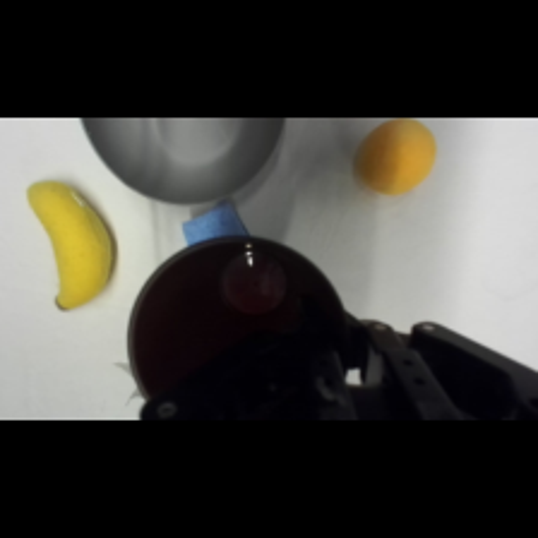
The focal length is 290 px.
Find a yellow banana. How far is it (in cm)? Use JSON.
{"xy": [75, 243], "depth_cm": 28.9}
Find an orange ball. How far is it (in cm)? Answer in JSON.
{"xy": [395, 157], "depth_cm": 25.8}
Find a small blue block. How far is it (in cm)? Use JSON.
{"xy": [217, 224], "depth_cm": 27.9}
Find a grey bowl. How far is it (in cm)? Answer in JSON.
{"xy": [181, 157], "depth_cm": 30.2}
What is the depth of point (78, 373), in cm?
37.5
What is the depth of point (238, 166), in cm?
29.6
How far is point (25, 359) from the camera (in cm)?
37.1
